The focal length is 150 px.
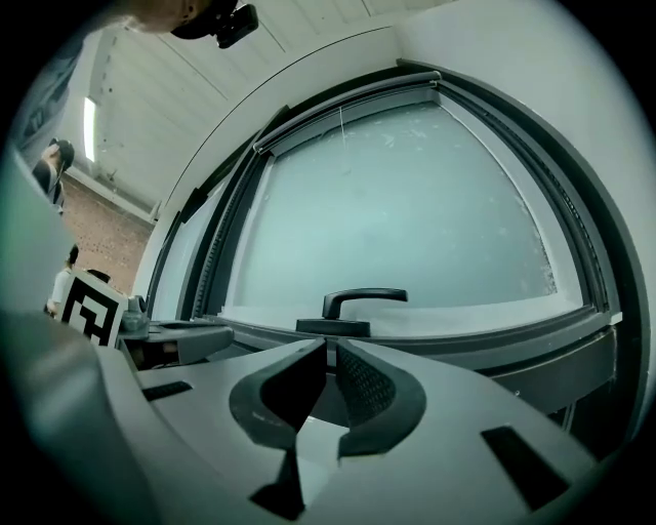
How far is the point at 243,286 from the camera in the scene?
1.346ft

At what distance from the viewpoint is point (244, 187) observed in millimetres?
523

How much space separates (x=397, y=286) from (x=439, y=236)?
113mm

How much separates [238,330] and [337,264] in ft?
0.78

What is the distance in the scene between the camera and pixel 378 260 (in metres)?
0.27

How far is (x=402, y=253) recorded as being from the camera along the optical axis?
0.25 metres

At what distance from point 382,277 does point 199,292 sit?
482 millimetres

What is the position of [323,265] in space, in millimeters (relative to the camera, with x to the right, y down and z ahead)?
(-17, 6, 314)

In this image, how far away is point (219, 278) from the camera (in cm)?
41.1

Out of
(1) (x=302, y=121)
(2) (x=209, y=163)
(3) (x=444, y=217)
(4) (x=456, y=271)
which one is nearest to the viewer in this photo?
(4) (x=456, y=271)

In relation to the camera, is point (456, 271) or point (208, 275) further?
point (208, 275)

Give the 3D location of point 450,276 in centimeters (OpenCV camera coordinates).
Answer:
(18.1, 2.2, 20.3)

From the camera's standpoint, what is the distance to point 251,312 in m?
0.35

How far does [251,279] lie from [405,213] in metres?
0.41

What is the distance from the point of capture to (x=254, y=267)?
418 mm

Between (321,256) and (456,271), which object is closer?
(456,271)

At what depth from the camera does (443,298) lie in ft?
0.65
